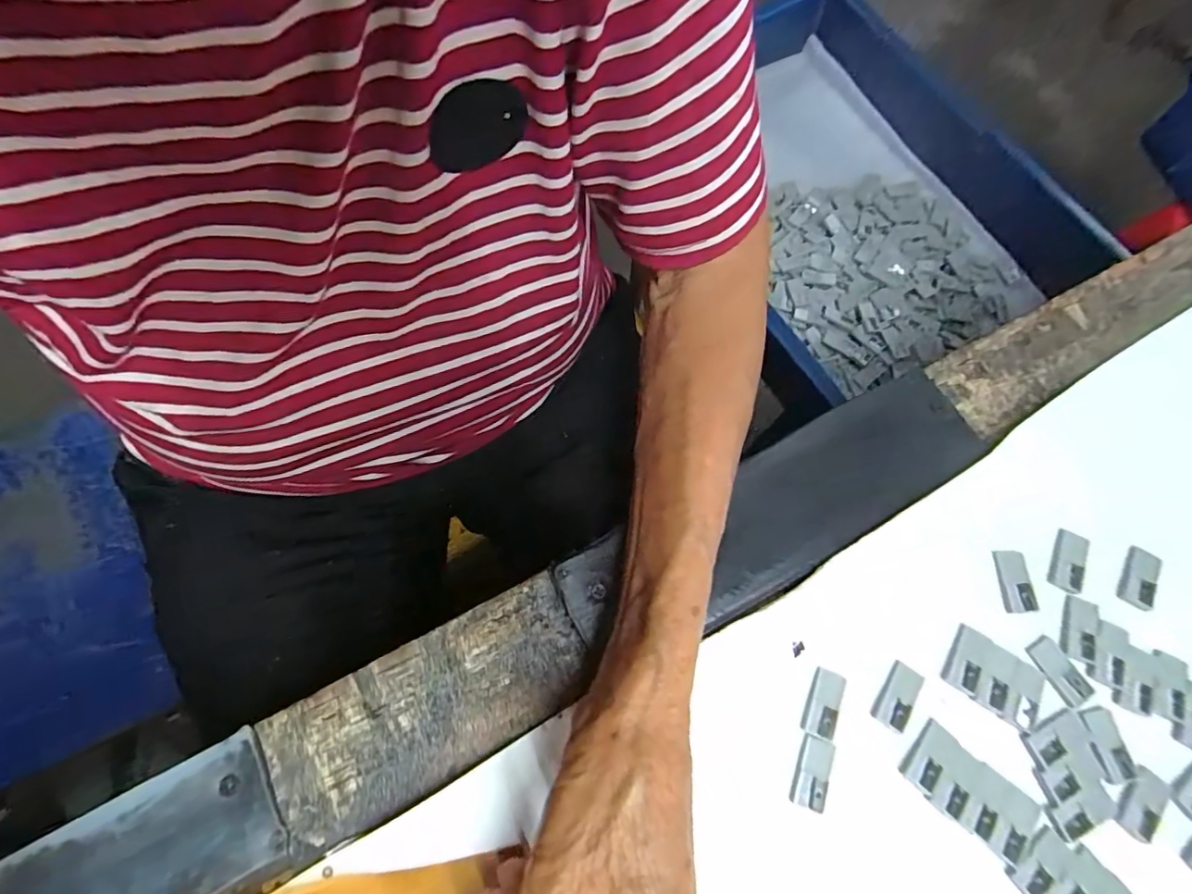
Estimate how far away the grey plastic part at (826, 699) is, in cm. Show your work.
Opposite edges: (831, 670), (816, 736)
Actual span ≈ 2.9 cm
Span in pixels = √((831 - 816)² + (736 - 670)²) = 68 px
Focal length ≈ 530 px
Distance = focal length · actual span / span in pixels = 530 · 2.9 / 68 = 22.6 cm
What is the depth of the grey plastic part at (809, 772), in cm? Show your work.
Opposite edges: (821, 738), (805, 807)
Actual span ≈ 3.0 cm
Span in pixels = √((821 - 805)² + (807 - 738)²) = 71 px
Distance = focal length · actual span / span in pixels = 530 · 3.0 / 71 = 22.4 cm
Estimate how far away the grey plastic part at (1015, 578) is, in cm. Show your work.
Opposite edges: (1007, 550), (1022, 613)
Actual span ≈ 3.0 cm
Span in pixels = √((1022 - 1007)² + (613 - 550)²) = 65 px
Distance = focal length · actual span / span in pixels = 530 · 3.0 / 65 = 24.5 cm
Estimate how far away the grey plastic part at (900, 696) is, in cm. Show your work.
Opposite edges: (912, 669), (884, 724)
Actual span ≈ 2.7 cm
Span in pixels = √((912 - 884)² + (724 - 669)²) = 62 px
Distance = focal length · actual span / span in pixels = 530 · 2.7 / 62 = 23.1 cm
